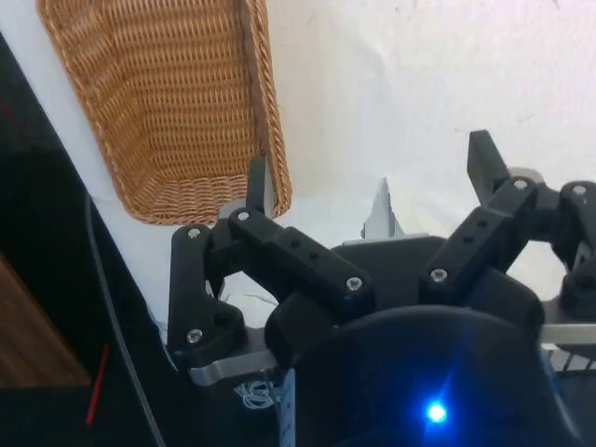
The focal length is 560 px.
Report the point-to-point distance between pixel (200,165) and the wicker basket at (168,92). Answer in millimetres.
99 millimetres
What is the distance between the camera and pixel (193,47), in millimetres?
549 millimetres
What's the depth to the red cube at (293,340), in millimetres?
not in the image
